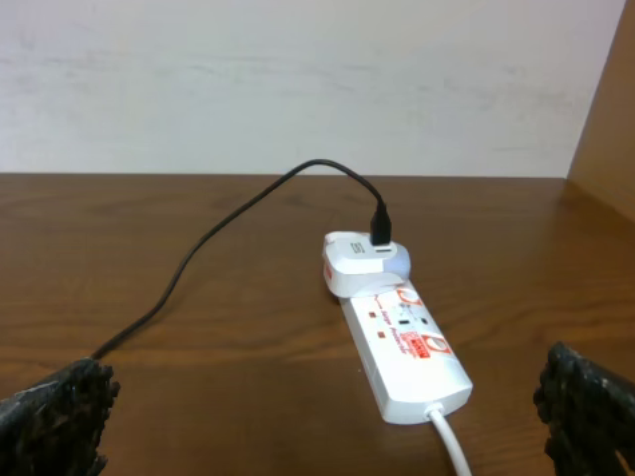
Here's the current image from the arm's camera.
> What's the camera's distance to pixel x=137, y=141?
Around 22.3 in
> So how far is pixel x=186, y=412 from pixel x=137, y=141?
Around 15.9 in
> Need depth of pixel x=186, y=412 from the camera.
Around 11.1 in
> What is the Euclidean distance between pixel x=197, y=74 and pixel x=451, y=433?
Around 19.1 in
